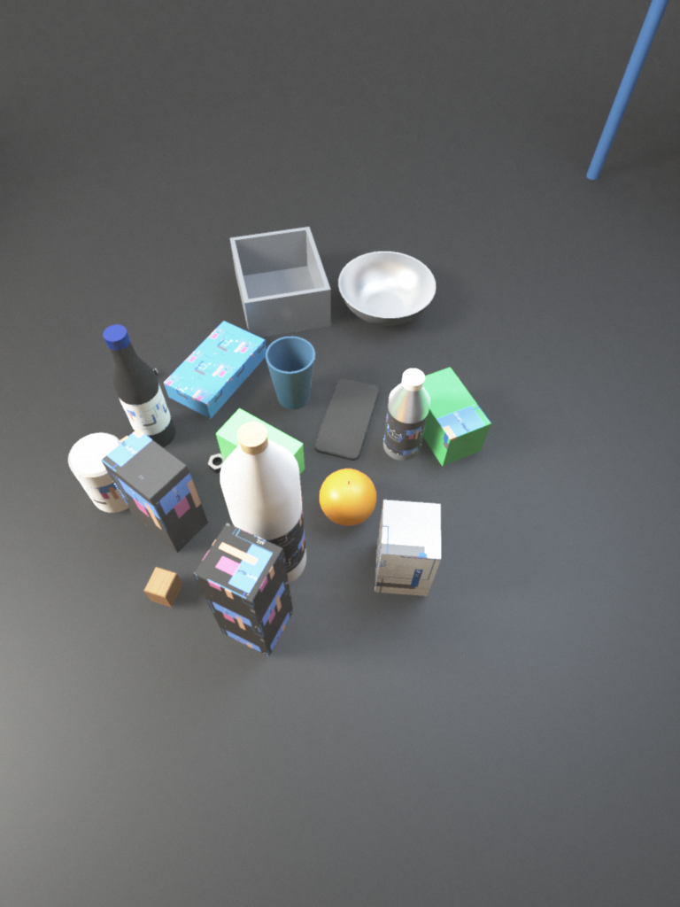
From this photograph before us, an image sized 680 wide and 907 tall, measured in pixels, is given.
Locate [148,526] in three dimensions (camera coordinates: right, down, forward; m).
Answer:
(-0.278, 0.106, 0.881)

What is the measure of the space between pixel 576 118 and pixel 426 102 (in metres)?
0.382

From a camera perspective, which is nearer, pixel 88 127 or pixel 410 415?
pixel 410 415

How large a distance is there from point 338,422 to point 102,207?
771 mm

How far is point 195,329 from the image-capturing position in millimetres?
1119

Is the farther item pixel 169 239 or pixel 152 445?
pixel 169 239

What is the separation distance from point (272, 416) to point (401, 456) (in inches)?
8.92

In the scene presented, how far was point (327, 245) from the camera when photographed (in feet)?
4.110

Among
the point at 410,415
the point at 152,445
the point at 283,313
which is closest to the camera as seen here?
the point at 152,445

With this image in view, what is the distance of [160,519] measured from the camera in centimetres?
78.7

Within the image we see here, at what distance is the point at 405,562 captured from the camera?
2.476 feet

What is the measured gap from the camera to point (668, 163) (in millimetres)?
1431

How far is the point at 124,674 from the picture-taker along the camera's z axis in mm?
783

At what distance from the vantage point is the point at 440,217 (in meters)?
1.309

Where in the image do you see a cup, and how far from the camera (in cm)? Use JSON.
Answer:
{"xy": [290, 360], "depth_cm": 100.3}

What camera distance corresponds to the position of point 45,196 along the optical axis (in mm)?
1333

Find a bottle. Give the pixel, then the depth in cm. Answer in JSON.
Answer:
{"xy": [406, 416], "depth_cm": 87.0}

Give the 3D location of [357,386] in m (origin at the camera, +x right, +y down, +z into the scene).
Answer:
(0.030, -0.114, 1.038)

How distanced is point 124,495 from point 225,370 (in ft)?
0.936
